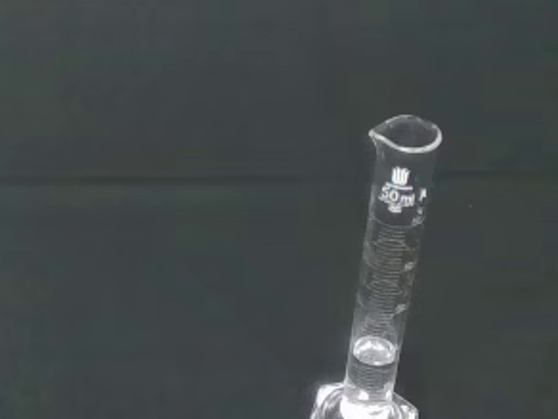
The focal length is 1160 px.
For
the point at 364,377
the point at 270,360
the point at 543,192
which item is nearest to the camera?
the point at 364,377

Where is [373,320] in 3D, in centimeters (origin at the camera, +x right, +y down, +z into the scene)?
(4.7, 5.5, 58.3)

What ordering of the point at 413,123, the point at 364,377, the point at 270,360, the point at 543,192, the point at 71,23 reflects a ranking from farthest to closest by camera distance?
the point at 71,23 > the point at 543,192 > the point at 270,360 > the point at 364,377 > the point at 413,123

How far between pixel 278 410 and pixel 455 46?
0.419 meters

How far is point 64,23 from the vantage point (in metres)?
0.958

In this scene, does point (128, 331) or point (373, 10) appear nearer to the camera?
point (128, 331)

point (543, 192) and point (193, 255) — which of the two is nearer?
point (193, 255)

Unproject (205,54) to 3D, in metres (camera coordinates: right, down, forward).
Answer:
(-0.059, -0.124, 0.933)

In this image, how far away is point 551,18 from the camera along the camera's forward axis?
1006mm

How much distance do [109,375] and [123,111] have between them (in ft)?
0.871

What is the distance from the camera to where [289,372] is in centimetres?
67.6

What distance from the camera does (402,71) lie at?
93.0cm

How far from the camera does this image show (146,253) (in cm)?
74.5

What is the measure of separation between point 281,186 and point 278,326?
0.135 metres

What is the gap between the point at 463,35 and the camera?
0.979 m

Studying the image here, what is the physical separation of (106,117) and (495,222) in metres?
0.290

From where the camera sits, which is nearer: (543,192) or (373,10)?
(543,192)

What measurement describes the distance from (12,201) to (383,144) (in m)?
0.339

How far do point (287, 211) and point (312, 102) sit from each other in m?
0.132

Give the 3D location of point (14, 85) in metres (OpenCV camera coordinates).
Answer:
(-0.203, -0.096, 0.885)

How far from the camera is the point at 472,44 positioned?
0.966m

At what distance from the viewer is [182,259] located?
0.744 metres

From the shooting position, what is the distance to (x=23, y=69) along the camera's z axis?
90.2 centimetres
